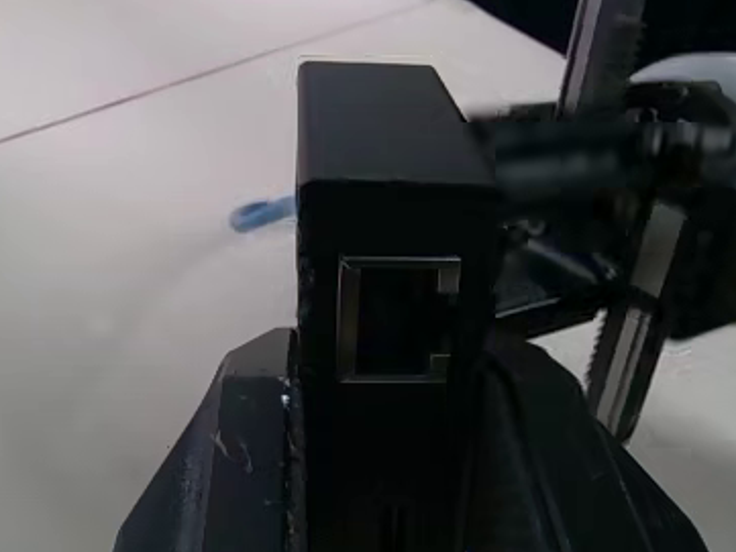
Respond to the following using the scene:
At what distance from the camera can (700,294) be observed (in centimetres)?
16.3

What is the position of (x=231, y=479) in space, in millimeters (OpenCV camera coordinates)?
(-11, 17, 66)

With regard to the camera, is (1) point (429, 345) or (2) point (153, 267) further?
(2) point (153, 267)

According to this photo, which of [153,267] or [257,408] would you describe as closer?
[257,408]

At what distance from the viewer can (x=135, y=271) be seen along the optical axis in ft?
0.98

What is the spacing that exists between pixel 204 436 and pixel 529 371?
33 millimetres

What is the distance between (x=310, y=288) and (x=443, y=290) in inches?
0.51

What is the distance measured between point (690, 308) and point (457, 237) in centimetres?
10.1

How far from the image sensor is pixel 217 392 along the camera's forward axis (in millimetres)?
79

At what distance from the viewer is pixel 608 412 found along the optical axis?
0.18m

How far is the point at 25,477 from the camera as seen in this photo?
8.52 inches

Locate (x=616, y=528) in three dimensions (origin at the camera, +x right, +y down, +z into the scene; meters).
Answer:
(0.020, 0.020, 0.066)

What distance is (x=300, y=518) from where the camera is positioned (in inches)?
2.60

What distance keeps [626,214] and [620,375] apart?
0.115 feet

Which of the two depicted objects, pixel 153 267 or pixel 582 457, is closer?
pixel 582 457

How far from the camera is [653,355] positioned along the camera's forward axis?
0.17m

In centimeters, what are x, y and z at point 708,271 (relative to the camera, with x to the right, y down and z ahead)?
(6.5, -0.1, 16.1)

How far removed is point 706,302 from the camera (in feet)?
0.54

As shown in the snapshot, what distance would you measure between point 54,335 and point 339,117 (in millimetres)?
199

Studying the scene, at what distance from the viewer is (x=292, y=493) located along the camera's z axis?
0.07 m
